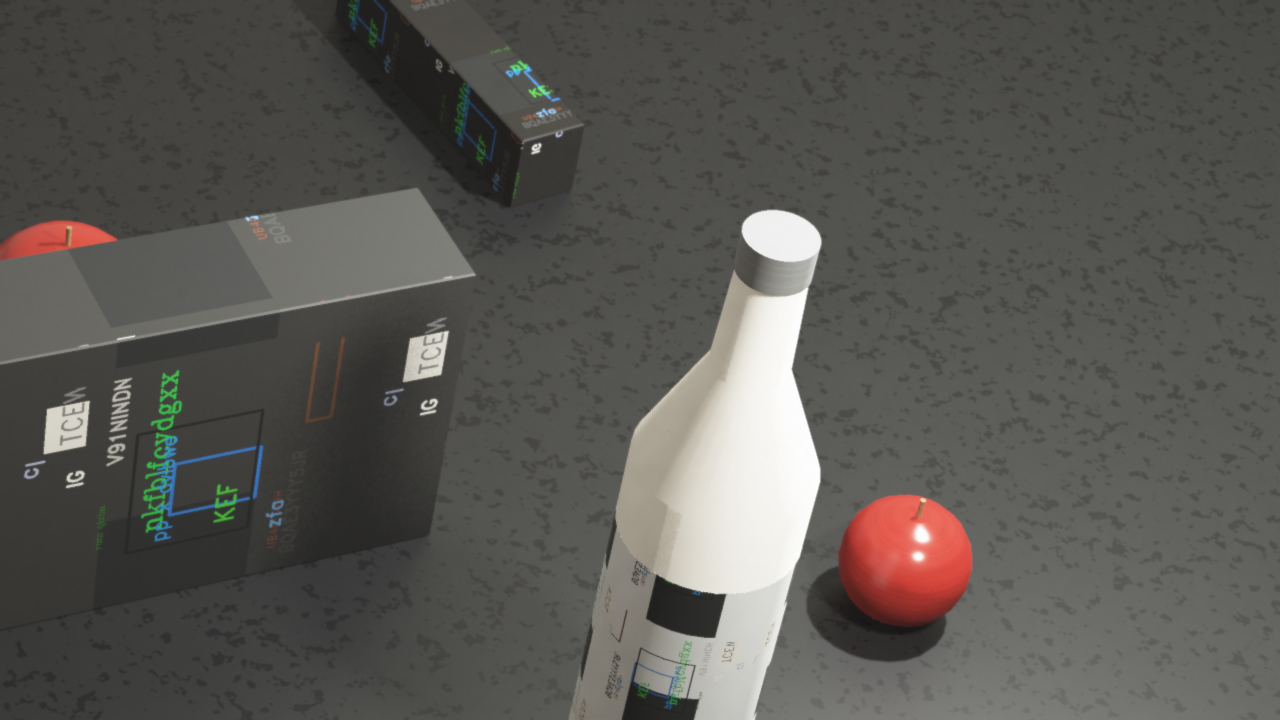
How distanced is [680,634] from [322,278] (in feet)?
0.728

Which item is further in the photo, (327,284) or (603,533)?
(603,533)

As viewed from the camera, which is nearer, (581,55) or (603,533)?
(603,533)

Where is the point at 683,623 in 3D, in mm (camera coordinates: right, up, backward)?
(17, -104, -1403)

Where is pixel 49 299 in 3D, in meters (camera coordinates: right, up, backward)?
(-0.241, 0.025, -1.448)

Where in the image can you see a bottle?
(711, 509)

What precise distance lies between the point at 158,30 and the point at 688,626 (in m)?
0.600

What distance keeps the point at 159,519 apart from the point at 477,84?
0.371 meters

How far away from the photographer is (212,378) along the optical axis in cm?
147.5

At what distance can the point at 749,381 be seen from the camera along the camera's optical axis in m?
1.349

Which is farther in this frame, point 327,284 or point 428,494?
point 428,494

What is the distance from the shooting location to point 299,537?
61.67 inches

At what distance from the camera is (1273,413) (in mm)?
1775

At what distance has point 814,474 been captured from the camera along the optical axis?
1390 mm

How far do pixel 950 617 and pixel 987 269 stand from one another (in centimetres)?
26.3

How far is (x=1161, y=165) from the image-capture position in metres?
1.920

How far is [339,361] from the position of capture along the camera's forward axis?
1504 mm

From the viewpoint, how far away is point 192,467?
1.505 m
